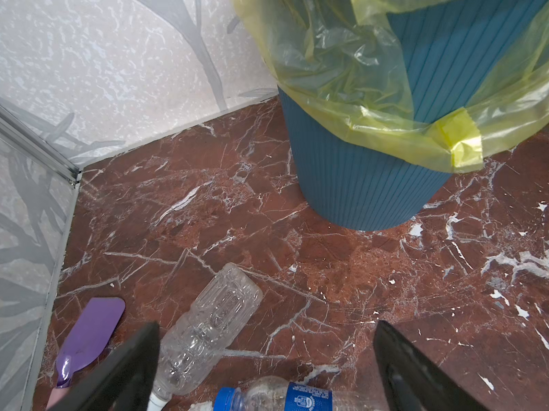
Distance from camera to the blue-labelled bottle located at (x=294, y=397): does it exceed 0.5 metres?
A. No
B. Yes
A.
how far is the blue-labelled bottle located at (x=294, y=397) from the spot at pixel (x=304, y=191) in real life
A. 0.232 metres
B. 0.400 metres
A.
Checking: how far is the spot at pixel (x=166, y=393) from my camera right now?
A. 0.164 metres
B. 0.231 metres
B.
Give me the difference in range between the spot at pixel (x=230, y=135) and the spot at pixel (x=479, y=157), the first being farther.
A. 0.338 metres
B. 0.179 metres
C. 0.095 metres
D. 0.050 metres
A.
